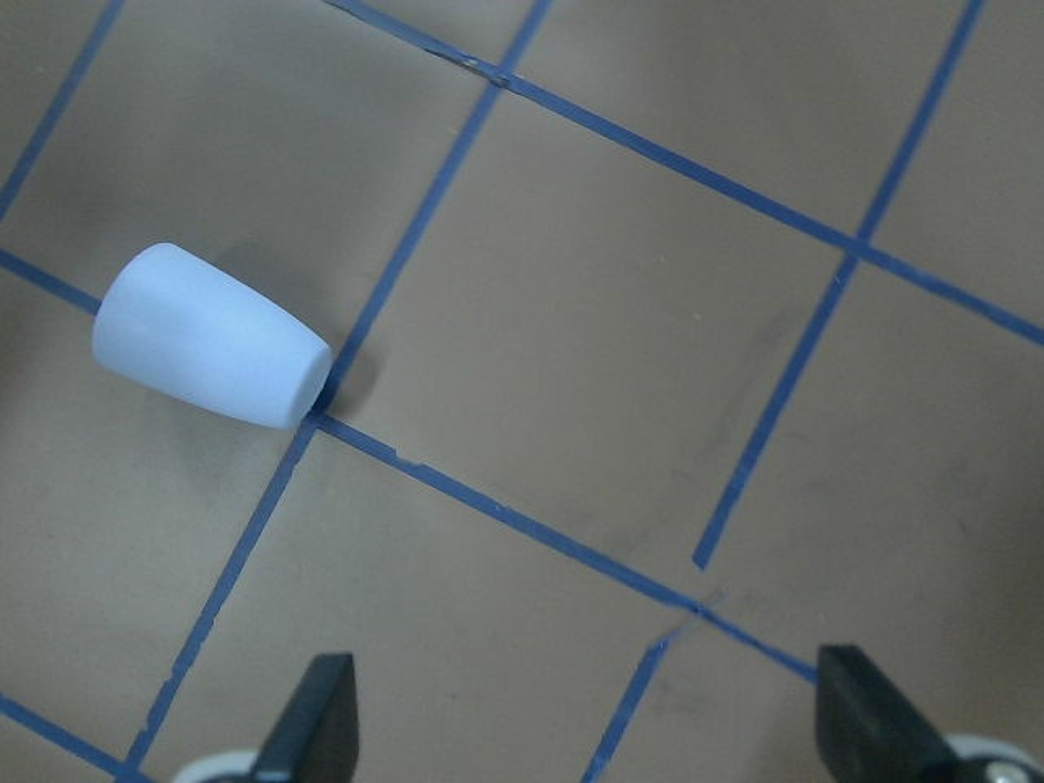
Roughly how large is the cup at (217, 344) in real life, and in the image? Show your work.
Actual size ≈ 12.1 cm
Edges: (109, 290), (316, 394)
Apparent size = sqrt((316 - 109)^2 + (394 - 290)^2) = 232 px
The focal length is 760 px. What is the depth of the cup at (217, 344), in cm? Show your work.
Distance = focal length * actual size / apparent size = 760 * 12.1 / 232 = 39.6 cm
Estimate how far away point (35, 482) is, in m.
0.470
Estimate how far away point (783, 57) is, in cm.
46.5
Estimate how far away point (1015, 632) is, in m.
0.447
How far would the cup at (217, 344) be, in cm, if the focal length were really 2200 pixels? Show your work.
Distance = focal length * actual size / apparent size = 2200 * 12.1 / 232 = 114.7 cm
